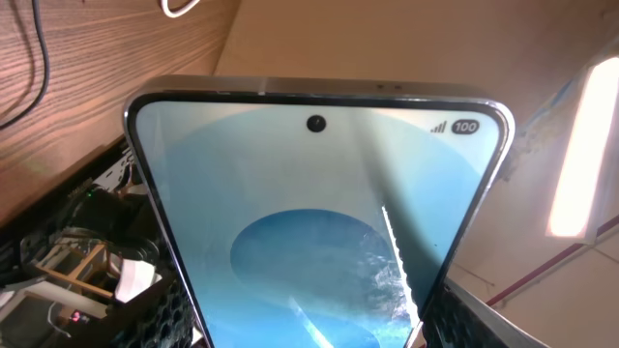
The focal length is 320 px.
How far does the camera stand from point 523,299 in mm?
2016

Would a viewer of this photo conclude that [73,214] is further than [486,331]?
Yes

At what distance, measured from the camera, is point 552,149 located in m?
2.129

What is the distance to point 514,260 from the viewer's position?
82.81 inches

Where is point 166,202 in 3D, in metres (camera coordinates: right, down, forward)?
(-0.031, 0.006, 0.069)

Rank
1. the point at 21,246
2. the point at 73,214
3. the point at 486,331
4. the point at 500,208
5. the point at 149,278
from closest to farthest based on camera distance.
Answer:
the point at 486,331
the point at 21,246
the point at 73,214
the point at 149,278
the point at 500,208

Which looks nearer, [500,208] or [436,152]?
[436,152]

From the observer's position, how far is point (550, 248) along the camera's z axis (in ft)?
6.497

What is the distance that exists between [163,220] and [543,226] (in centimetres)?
253.3

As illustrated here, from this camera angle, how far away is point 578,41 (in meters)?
0.672

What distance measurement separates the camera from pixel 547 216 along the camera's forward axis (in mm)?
1900

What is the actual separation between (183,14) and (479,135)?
0.563 meters

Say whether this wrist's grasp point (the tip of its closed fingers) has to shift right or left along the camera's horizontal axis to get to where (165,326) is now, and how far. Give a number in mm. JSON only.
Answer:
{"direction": "left", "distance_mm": 35}

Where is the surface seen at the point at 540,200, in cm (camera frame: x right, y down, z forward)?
(156.4, 17.5, 210.8)

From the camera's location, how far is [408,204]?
2.68 inches

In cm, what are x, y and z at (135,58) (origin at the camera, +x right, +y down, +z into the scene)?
(-24.7, -16.5, 44.1)

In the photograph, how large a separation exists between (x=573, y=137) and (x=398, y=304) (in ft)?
7.003

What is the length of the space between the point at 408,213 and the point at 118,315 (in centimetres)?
6.5

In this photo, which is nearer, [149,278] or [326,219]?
[326,219]

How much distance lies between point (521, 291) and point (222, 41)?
7.632 feet

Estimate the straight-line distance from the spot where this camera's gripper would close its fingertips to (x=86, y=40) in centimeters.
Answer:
37.6

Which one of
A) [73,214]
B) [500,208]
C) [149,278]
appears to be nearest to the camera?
[73,214]

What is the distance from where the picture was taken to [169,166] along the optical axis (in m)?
0.064

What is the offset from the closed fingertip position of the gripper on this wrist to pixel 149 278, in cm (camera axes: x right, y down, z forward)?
(-26.3, 13.8, 41.7)

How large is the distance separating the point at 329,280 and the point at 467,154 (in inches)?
1.79

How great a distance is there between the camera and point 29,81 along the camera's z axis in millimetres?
286

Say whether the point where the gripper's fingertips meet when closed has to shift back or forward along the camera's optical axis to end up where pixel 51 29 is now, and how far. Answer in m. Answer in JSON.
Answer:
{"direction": "forward", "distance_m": 0.184}
